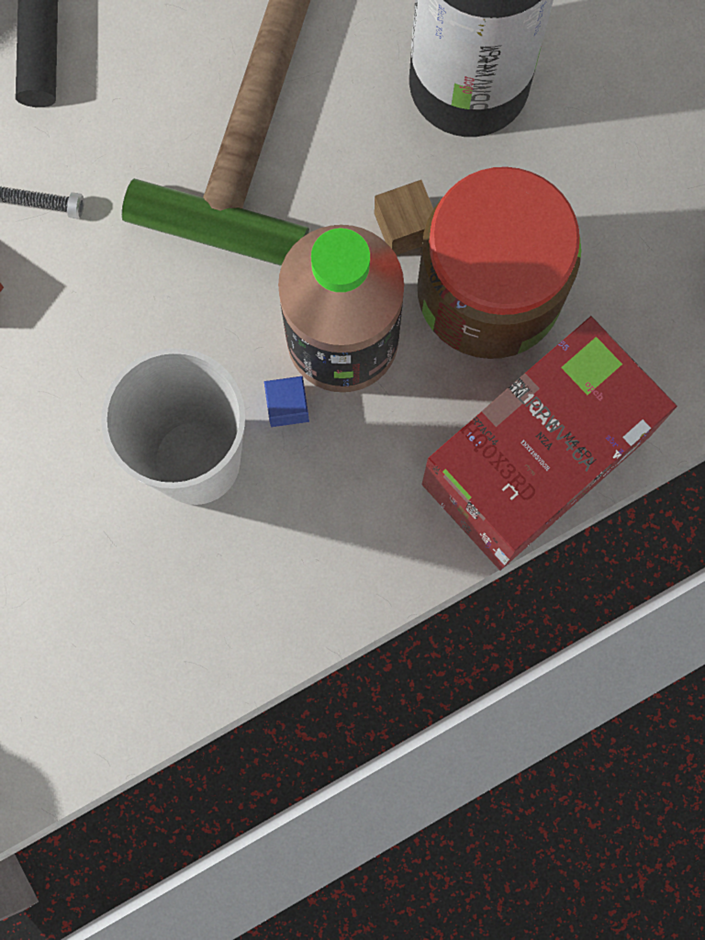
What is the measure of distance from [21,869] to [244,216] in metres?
1.040

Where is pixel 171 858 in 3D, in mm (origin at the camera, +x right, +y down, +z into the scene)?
(-205, 440, 1683)

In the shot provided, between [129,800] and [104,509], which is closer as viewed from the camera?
[104,509]

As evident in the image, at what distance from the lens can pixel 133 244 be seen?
0.909 meters

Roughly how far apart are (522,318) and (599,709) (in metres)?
0.429

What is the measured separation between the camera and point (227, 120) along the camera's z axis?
0.925m

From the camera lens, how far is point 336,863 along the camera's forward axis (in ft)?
1.344

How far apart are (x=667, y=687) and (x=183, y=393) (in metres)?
1.039

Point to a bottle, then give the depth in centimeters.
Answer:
(341, 307), 77.3 centimeters

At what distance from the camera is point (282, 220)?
0.891 m

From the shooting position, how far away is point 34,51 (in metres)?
0.907

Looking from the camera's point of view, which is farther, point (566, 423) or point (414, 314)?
point (414, 314)

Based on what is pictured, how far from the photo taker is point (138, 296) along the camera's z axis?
903 mm

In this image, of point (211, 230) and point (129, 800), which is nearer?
point (211, 230)

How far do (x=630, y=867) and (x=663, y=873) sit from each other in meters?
0.038

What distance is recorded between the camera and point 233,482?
87.6cm

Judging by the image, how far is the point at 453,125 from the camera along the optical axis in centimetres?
90.9

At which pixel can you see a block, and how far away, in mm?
(286, 401), 866 mm

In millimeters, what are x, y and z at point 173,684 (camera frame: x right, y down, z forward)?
(-103, 124, 857)
